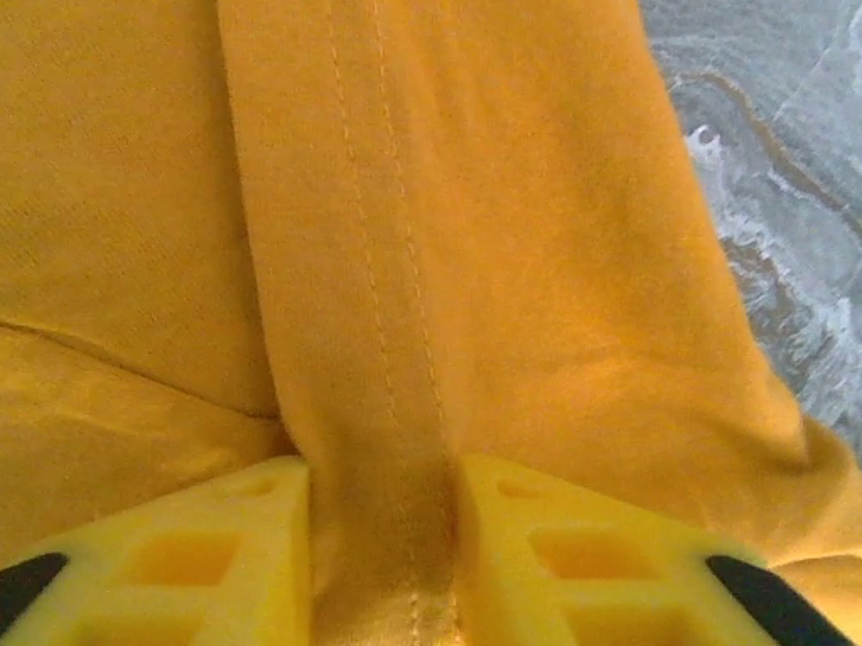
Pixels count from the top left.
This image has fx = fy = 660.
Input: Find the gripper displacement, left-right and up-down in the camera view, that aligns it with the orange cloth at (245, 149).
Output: left by 1.9 cm, then up by 4.5 cm
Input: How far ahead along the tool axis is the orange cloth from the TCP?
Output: 1.5 cm
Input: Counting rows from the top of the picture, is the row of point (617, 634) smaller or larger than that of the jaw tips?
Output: larger
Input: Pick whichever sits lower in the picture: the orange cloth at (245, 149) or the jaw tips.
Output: the jaw tips
